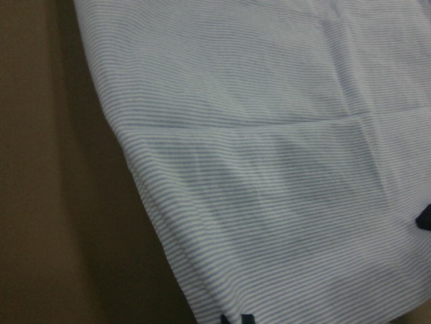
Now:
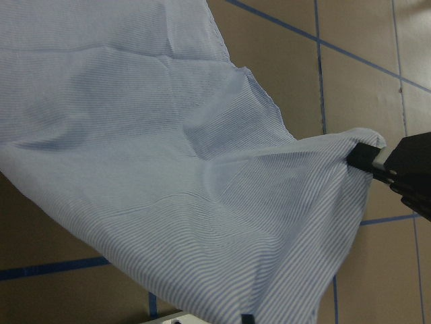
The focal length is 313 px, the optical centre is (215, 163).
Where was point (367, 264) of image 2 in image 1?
out of view
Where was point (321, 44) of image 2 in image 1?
out of view
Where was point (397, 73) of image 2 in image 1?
out of view
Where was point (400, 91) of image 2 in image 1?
out of view
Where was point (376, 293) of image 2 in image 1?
out of view
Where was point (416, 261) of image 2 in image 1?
out of view
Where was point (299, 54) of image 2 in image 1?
out of view
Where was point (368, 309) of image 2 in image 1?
out of view
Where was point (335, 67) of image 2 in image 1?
out of view
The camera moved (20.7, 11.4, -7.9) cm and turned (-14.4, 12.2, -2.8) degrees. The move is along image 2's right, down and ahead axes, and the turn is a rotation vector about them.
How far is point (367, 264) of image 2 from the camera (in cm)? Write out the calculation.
Same point in image 1: out of view, so can't triangulate
Depth ~ 69.3 cm
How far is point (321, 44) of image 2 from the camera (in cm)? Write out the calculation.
Same point in image 1: out of view, so can't triangulate
Depth ~ 67.9 cm
